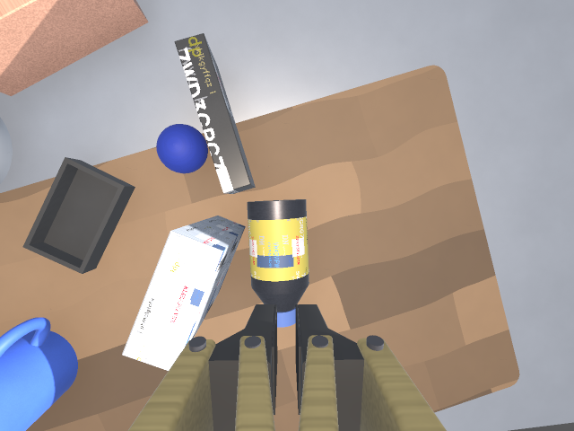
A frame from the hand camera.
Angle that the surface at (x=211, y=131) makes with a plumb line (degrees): 90°
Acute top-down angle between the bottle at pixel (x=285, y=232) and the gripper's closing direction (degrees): 88°
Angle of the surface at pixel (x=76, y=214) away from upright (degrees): 90°
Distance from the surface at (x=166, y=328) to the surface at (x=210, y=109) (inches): 6.1 in
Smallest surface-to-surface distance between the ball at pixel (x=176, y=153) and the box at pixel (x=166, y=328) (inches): 1.7 in
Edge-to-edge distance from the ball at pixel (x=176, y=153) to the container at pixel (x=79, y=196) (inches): 1.6 in
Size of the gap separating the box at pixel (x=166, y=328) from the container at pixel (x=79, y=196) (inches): 3.3 in
